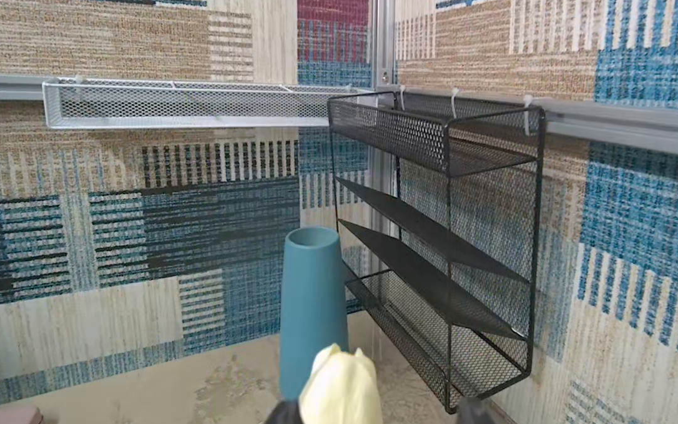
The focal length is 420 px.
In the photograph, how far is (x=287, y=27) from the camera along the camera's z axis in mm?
700

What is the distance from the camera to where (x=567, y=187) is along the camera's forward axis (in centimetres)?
44.8

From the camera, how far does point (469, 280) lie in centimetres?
61.6

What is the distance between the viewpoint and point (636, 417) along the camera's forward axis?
40.5cm

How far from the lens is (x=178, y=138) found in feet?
2.252

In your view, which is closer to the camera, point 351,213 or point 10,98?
point 10,98

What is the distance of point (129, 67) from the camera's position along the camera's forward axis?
636mm

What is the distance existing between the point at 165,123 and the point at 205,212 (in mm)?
169

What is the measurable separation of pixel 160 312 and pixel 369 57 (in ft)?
1.813

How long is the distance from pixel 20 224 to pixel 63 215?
0.165ft

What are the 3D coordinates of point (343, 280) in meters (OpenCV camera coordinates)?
(0.008, 0.082, 0.559)

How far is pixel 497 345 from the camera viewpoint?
0.540 metres

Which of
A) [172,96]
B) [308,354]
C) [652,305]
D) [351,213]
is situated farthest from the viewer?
[351,213]

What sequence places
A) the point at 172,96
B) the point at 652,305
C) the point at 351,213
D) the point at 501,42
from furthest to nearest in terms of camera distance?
the point at 351,213, the point at 172,96, the point at 501,42, the point at 652,305

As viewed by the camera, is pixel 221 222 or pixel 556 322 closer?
pixel 556 322

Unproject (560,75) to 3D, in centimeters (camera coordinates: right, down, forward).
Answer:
(24.1, -13.9, 42.8)

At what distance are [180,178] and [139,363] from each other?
0.303 meters

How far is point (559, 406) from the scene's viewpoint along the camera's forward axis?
491mm

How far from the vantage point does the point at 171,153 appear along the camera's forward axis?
2.260 ft

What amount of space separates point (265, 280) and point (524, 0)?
60.0 centimetres

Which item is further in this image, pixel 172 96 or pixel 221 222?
pixel 221 222

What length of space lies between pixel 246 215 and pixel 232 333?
0.209 metres

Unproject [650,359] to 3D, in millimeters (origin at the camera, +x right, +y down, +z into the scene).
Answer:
(301, 133, 387)
